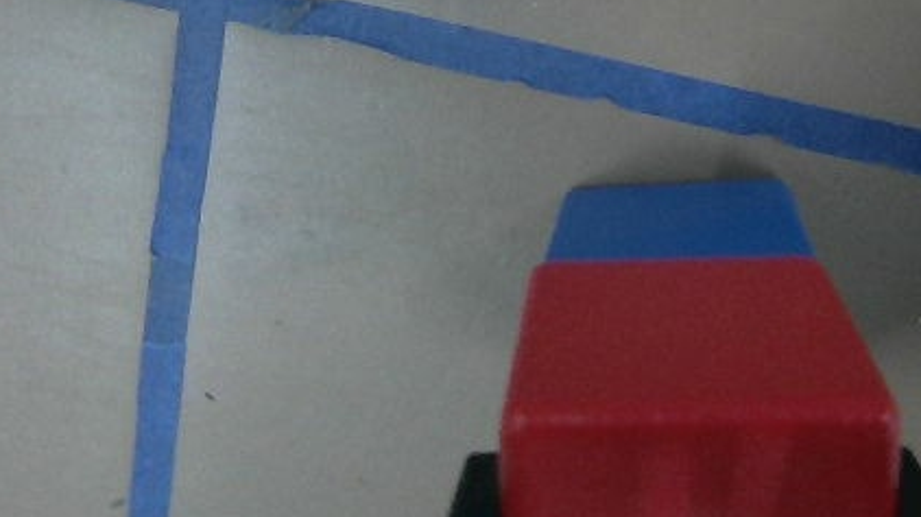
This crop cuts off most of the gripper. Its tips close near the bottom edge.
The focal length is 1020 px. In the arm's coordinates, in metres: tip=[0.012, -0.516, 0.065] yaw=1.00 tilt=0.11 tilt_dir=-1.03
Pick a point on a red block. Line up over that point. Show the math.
Red block: pixel (697, 435)
Where the gripper would land: (685, 504)
Offset right in the image ~ 0.001 m
Offset up in the image ~ 0.028 m
Image right, in the arm's axes = (cos(yaw), sin(yaw)) = (cos(1.00), sin(1.00)) = (0.540, 0.841)
Image up, in the arm's axes = (-sin(yaw), cos(yaw)) = (-0.841, 0.540)
Move = offset right * image right + offset up * image up = 0.001 * (0.540, 0.841) + 0.028 * (-0.841, 0.540) = (-0.023, 0.016) m
New position = tip + move = (0.012, -0.516) + (-0.023, 0.016) = (-0.011, -0.500) m
Length of the move = sqrt((-0.023)**2 + 0.016**2) = 0.028 m
Already lined up (within 0.02 m)? 0.028 >= 0.02, so no
